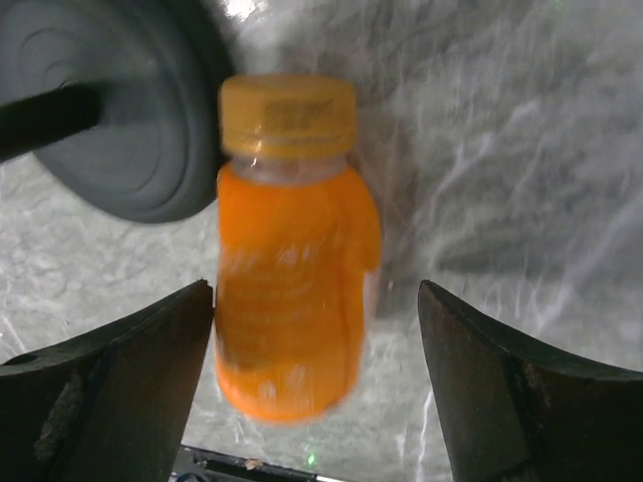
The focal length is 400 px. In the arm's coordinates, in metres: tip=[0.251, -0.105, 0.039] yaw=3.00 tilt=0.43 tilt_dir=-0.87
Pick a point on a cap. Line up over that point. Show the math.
Cap: pixel (275, 115)
Where the gripper would land: (315, 287)
Offset right in the picture ≈ -0.005 m
Offset up in the picture ≈ 0.068 m
Picture right, in the arm's axes = (cos(yaw), sin(yaw)) = (cos(3.00), sin(3.00)) = (-0.990, 0.141)
Picture up, in the arm's axes = (-sin(yaw), cos(yaw)) = (-0.141, -0.990)
Move = offset right × picture right + offset up × picture up = -0.005 × (-0.990, 0.141) + 0.068 × (-0.141, -0.990) = (-0.005, -0.068) m
Goal = tip + move = (0.251, -0.105) + (-0.005, -0.068) = (0.246, -0.173) m
Distance to move = √((-0.005)² + (-0.068)²) = 0.068 m
Already lined up (within 0.02 m)? 0.068 ≥ 0.02, so no
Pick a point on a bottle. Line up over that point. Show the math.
Bottle: pixel (299, 233)
Where the gripper would land: (315, 287)
Offset right in the picture ≈ 0.004 m
Offset up in the picture ≈ 0.037 m
Picture right, in the arm's axes = (cos(yaw), sin(yaw)) = (cos(3.00), sin(3.00)) = (-0.990, 0.141)
Picture up, in the arm's axes = (-sin(yaw), cos(yaw)) = (-0.141, -0.990)
Move = offset right × picture right + offset up × picture up = 0.004 × (-0.990, 0.141) + 0.037 × (-0.141, -0.990) = (-0.009, -0.036) m
Goal = tip + move = (0.251, -0.105) + (-0.009, -0.036) = (0.242, -0.141) m
Distance to move = √((-0.009)² + (-0.036)²) = 0.037 m
Already lined up (within 0.02 m)? 0.037 ≥ 0.02, so no
